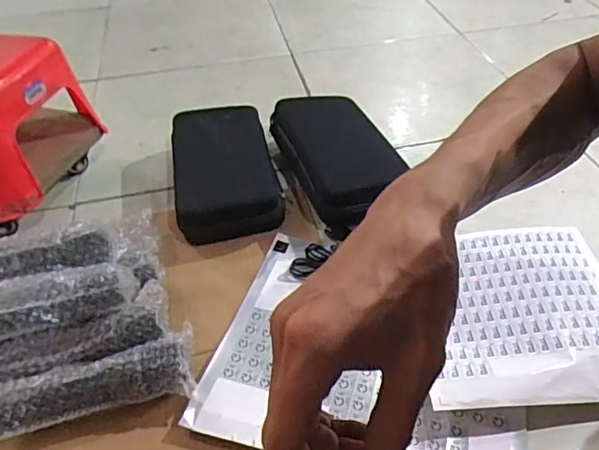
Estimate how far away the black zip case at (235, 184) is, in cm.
75.4
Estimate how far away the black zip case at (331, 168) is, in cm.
77.2
